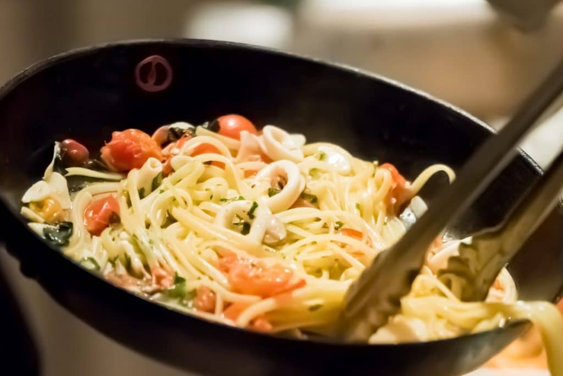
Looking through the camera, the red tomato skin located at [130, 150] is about 20.1 inches away.
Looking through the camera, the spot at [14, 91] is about 18.4 inches away.
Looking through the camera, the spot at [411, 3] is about 28.2 inches away.
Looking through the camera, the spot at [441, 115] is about 21.7 inches away.
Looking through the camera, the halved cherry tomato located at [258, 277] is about 16.9 inches away.
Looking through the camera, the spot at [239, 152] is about 21.3 inches away.
